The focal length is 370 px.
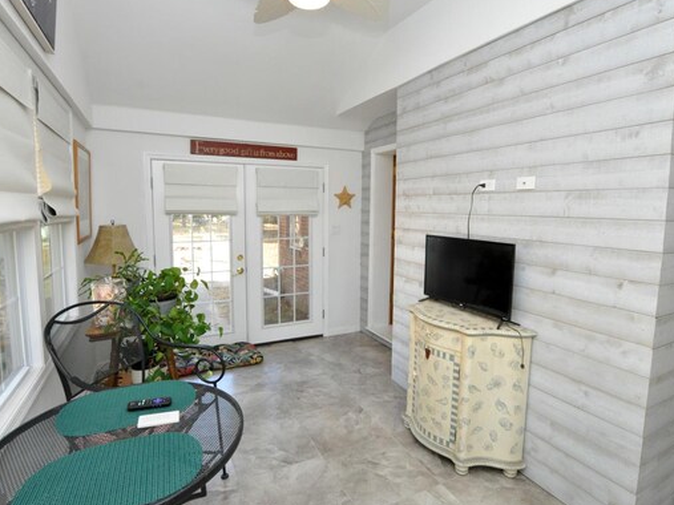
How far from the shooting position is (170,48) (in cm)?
301

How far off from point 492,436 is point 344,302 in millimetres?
2692

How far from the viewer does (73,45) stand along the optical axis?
8.68ft

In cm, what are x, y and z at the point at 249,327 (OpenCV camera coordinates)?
(-99, 84, 426)

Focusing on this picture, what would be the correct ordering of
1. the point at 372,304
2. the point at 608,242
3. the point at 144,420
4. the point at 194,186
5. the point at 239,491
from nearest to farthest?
the point at 144,420 < the point at 608,242 < the point at 239,491 < the point at 194,186 < the point at 372,304

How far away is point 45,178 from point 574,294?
2737mm

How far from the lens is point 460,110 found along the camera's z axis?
253 cm

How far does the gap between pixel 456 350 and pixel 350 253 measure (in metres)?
2.60

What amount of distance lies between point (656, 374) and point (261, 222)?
352 centimetres

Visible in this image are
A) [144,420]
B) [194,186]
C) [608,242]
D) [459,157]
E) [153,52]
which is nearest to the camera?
[144,420]

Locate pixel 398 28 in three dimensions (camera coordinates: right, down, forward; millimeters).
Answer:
(509, -1863, 3042)

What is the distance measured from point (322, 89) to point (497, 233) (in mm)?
2410

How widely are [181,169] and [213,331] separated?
1.75 meters

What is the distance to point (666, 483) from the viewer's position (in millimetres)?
1841

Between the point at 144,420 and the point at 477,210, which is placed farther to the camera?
the point at 477,210

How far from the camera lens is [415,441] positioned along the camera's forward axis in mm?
2540

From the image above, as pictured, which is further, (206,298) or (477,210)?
(206,298)

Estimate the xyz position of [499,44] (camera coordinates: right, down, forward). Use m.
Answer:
(0.99, -1.27, 2.23)

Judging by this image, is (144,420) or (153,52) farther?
(153,52)

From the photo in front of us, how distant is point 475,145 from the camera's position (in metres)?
2.43

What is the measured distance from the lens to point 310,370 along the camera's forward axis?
3645mm

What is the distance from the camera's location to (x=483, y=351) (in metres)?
2.15

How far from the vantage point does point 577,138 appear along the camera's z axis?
1846mm
